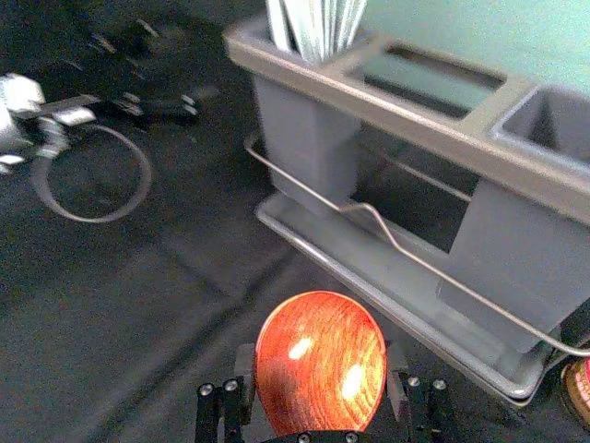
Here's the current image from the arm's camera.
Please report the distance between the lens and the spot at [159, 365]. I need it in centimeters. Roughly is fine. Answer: 25
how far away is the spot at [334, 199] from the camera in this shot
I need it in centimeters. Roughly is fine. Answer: 27
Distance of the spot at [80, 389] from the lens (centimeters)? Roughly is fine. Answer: 25
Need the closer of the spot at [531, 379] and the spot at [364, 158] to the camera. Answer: spot at [531, 379]
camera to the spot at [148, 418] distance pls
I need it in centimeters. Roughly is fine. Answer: 23
